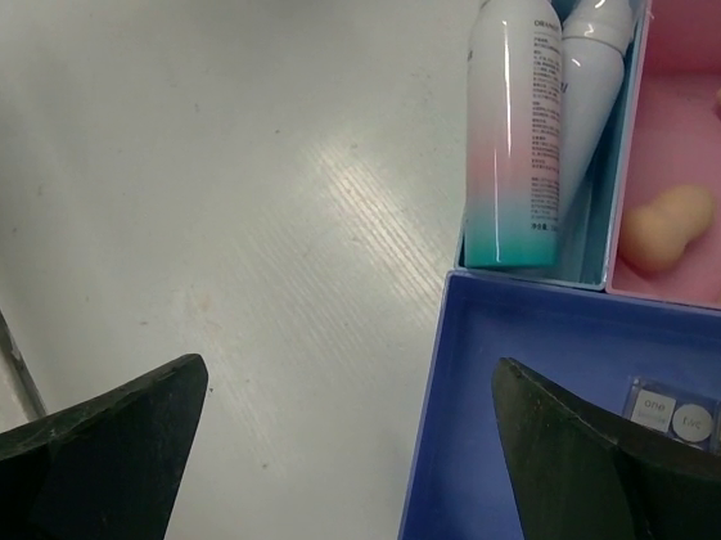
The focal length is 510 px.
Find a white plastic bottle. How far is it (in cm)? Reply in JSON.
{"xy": [513, 157], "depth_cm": 23.0}
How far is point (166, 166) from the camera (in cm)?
40.4
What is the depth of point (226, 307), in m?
0.37
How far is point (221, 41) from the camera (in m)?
0.41
